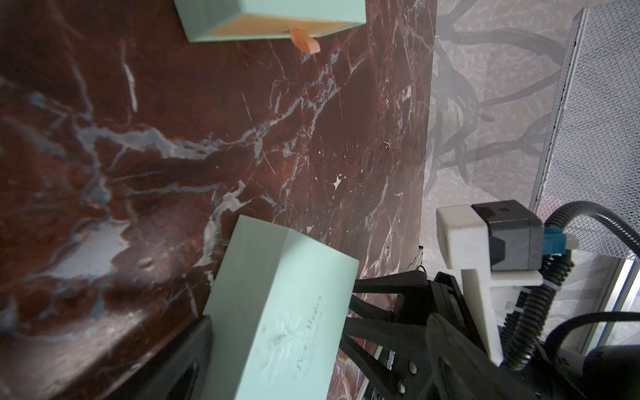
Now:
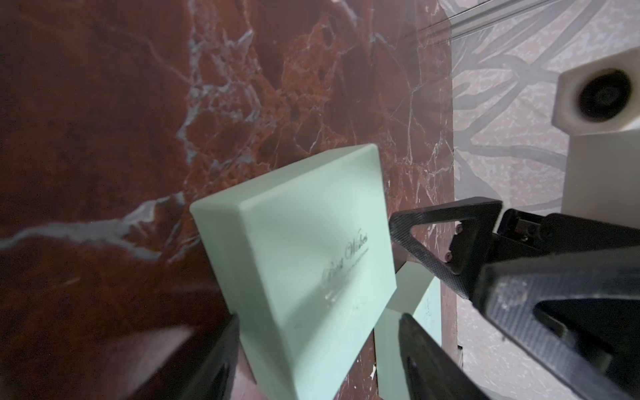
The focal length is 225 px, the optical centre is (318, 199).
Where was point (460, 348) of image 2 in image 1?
[421, 248]
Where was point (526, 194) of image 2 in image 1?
[500, 85]
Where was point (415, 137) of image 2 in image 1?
out of view
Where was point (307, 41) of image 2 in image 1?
out of view
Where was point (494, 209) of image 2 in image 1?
moved
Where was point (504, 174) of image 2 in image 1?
[482, 65]
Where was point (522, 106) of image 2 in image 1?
out of view
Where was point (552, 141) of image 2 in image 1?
[534, 20]
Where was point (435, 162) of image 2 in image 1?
[416, 21]
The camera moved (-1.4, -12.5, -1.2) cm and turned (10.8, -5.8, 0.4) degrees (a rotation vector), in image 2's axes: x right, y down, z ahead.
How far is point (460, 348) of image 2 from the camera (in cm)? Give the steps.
Same point in image 1: (421, 248)
Lens distortion: small, but non-square pixels can throw off triangulation
Depth by eye ≈ 59.1 cm
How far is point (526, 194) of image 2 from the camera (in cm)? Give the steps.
Same point in image 1: (500, 85)
Lens distortion: small, but non-square pixels can throw off triangulation
Depth by eye ≈ 46.3 cm
